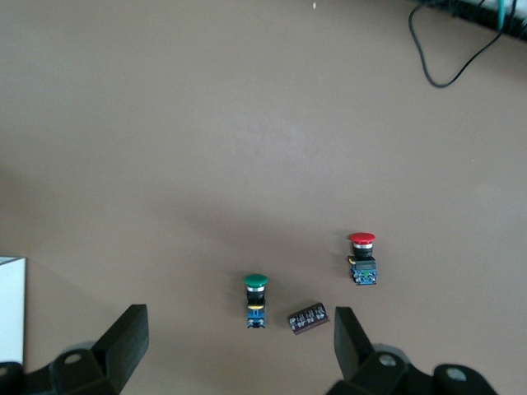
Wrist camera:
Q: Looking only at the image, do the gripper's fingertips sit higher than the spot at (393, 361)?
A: Yes
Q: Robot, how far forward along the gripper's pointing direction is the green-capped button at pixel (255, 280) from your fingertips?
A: 33.5 centimetres
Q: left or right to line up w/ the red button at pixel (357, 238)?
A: Right
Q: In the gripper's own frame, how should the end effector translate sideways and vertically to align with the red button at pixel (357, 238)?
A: 15.9 centimetres right / 4.1 centimetres down
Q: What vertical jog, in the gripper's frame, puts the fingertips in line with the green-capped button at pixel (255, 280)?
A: 11.0 centimetres down
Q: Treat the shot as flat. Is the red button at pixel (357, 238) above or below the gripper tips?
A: Above
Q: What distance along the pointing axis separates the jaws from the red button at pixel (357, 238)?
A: 33.4 centimetres
